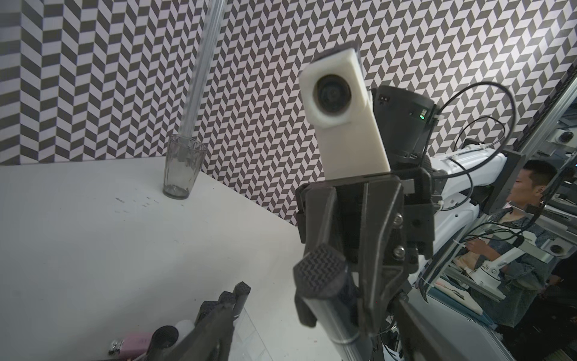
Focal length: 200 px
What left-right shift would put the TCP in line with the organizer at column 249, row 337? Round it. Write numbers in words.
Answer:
nine centimetres left
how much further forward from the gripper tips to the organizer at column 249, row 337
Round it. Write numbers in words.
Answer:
thirteen centimetres
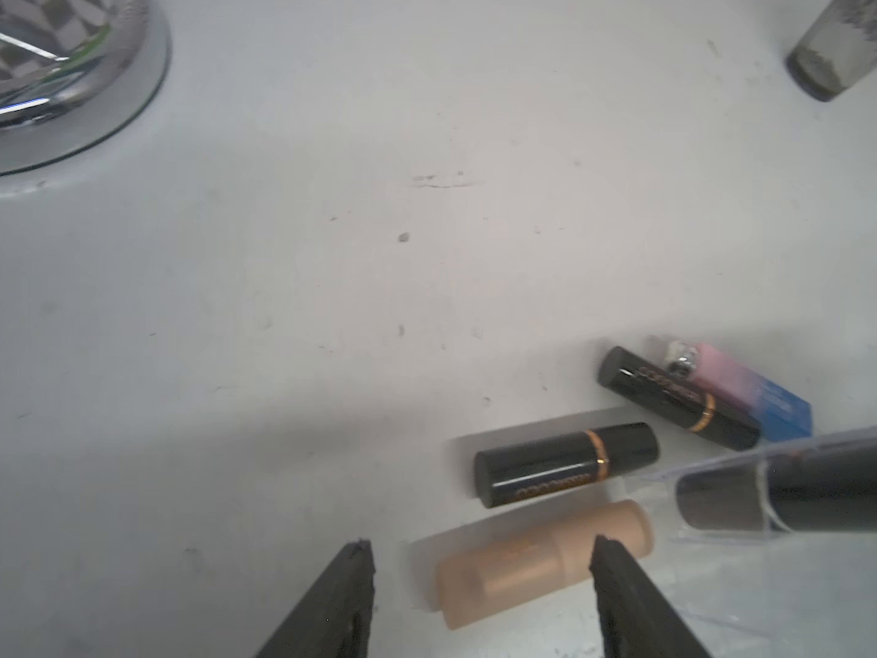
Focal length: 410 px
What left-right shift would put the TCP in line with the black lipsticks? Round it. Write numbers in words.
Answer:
four centimetres right
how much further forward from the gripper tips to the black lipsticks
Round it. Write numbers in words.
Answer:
six centimetres
